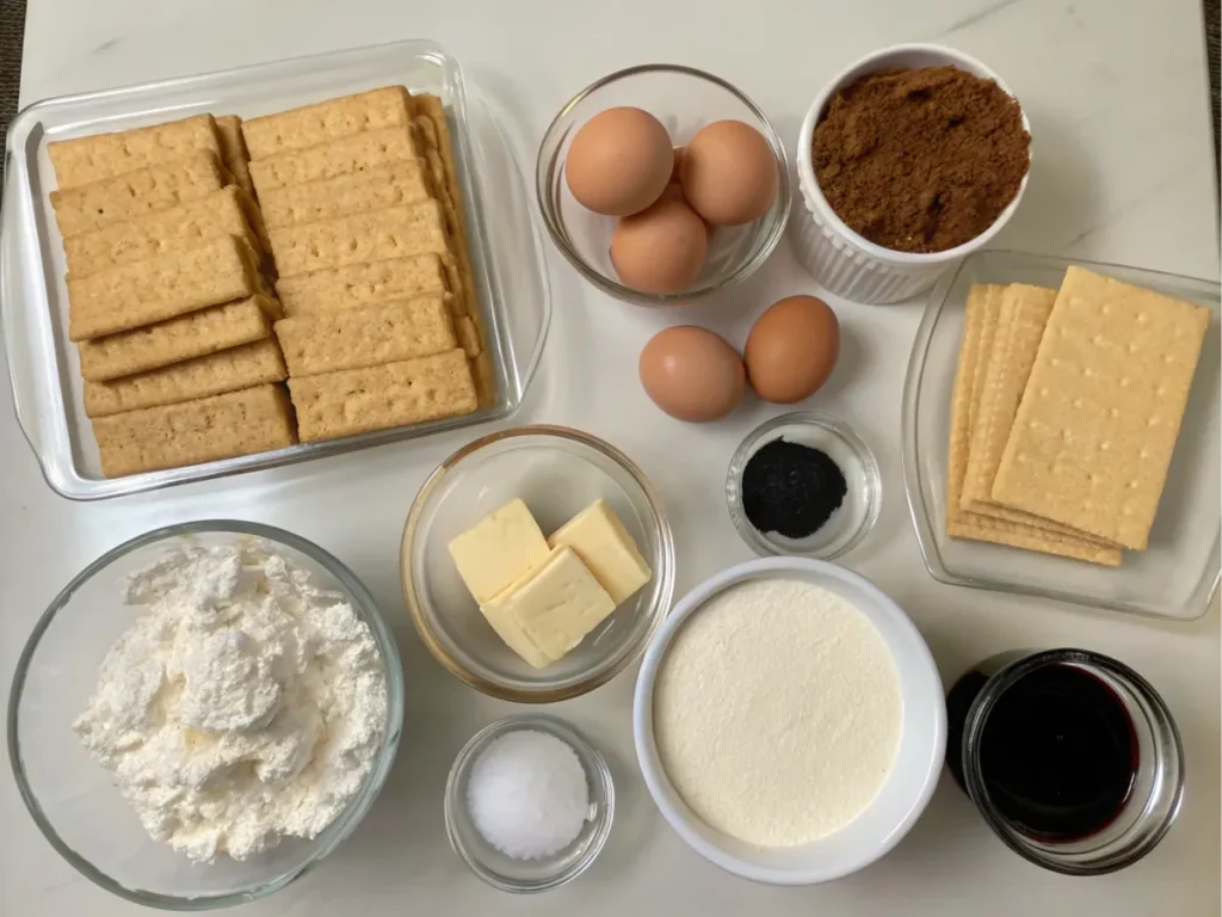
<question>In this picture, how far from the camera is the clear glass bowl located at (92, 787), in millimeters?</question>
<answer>632 millimeters</answer>
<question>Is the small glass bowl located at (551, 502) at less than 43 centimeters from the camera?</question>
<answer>No</answer>
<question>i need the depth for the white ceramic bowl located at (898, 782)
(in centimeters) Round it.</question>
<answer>62 centimeters</answer>
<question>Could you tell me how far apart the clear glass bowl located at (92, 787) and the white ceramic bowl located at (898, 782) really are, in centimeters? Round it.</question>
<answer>38 centimeters</answer>
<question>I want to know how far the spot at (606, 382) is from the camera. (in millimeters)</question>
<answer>708 millimeters</answer>
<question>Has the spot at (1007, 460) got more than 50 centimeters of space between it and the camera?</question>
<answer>Yes</answer>
